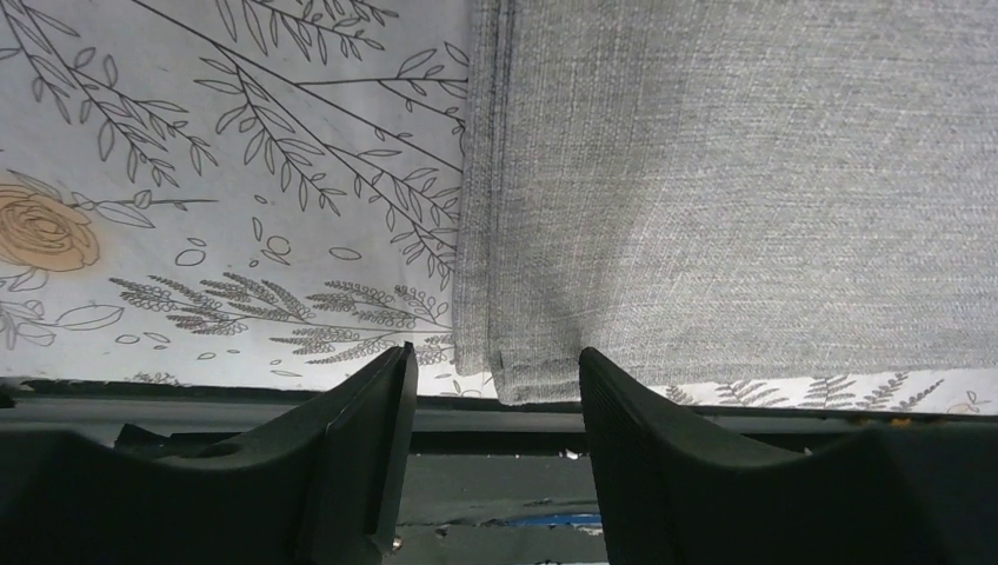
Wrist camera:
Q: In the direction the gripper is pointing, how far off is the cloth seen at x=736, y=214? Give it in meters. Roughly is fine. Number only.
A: 0.02
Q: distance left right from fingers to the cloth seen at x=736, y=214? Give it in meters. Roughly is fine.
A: 0.06 right
